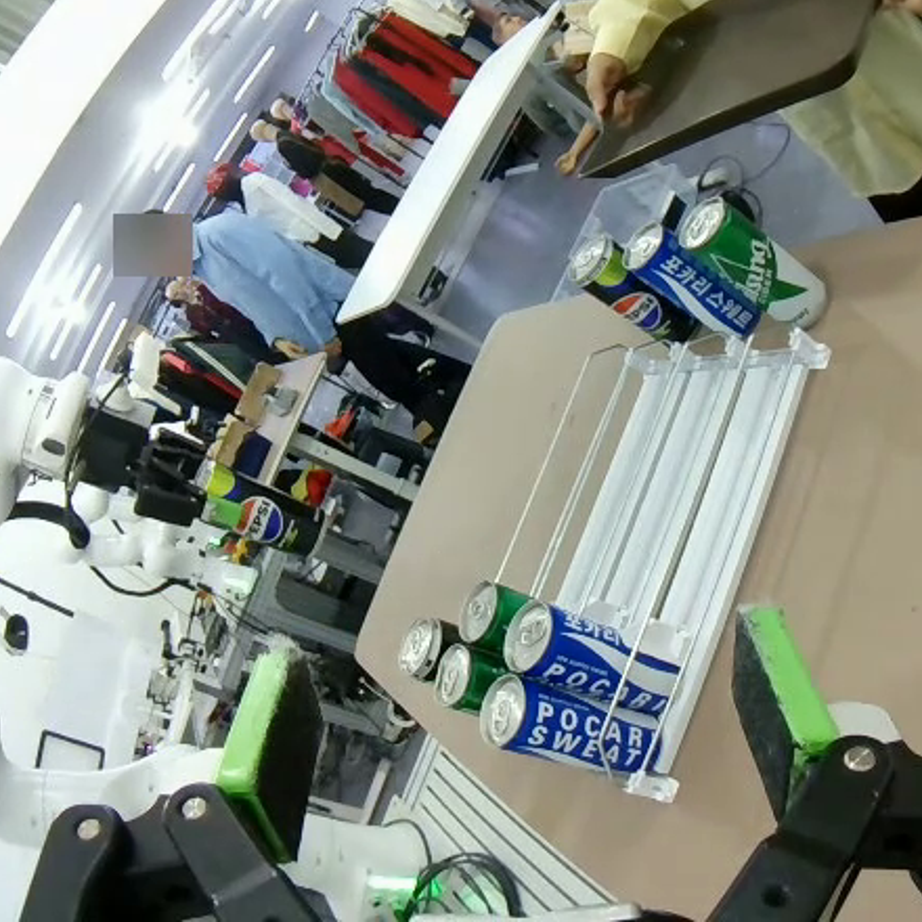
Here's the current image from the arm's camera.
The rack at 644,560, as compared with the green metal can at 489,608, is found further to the right in the image.
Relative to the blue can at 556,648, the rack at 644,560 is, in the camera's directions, 73 mm right, 32 mm up and 169 mm forward.
